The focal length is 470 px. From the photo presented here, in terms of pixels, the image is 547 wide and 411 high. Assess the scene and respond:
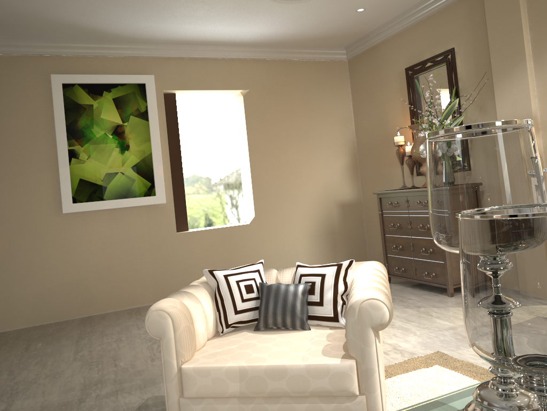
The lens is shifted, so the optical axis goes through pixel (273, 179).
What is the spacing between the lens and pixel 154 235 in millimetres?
4306

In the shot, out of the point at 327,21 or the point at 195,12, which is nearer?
the point at 195,12

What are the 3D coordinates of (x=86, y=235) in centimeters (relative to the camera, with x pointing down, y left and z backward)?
(47, 161, -408)

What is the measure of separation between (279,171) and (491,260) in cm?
405

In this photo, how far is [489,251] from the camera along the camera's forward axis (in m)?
0.81

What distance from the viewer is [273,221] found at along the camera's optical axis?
4.78 m

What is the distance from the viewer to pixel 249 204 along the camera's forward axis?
15.8ft

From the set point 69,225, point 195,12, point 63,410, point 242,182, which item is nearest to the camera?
point 63,410

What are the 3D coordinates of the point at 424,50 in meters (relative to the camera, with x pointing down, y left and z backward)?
(-1.13, -1.32, -4.13)

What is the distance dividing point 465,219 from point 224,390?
106 cm

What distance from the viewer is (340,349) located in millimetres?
1581

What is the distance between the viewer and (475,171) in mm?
1014

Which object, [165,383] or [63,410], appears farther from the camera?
[63,410]

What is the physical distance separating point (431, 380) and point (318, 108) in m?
3.43

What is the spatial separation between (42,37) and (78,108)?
0.64m

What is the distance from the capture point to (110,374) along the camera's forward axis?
2.57 meters

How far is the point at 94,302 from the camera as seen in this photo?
13.4 feet

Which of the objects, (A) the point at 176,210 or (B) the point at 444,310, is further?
(A) the point at 176,210

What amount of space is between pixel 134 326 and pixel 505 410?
2996mm

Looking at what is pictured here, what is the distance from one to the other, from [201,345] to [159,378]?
0.87 m

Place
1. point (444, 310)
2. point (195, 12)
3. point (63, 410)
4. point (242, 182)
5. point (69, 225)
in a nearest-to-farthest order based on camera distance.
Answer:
1. point (63, 410)
2. point (444, 310)
3. point (195, 12)
4. point (69, 225)
5. point (242, 182)

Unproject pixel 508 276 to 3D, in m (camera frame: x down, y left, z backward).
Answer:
(0.16, -0.39, -0.78)

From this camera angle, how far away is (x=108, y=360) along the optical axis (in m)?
2.80
